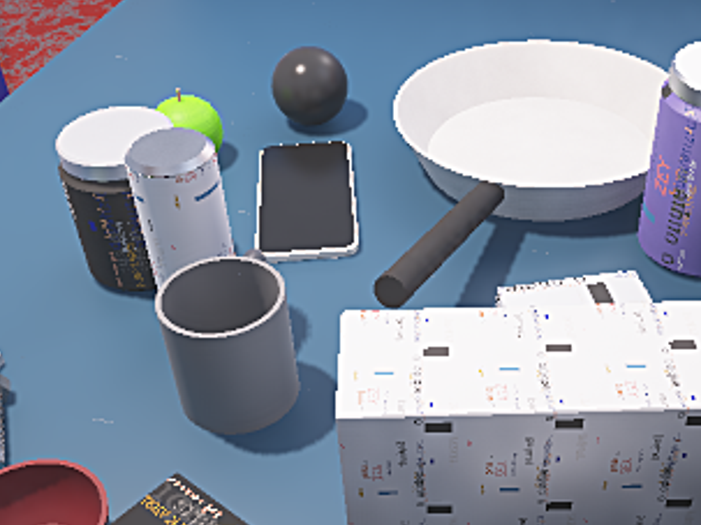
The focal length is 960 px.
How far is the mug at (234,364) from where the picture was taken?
~0.538 meters
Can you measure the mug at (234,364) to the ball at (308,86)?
~0.348 meters
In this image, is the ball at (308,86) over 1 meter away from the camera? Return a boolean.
false
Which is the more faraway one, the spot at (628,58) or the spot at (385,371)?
the spot at (628,58)
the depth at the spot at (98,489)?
~0.499 meters
